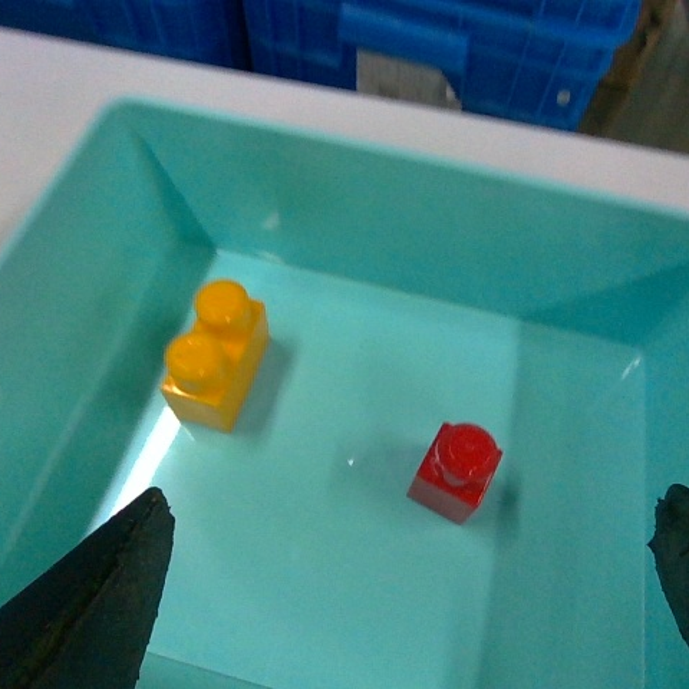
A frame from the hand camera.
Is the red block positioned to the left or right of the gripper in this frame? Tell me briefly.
Hmm, right.
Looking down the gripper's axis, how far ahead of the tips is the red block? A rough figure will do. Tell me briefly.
0.11 m.
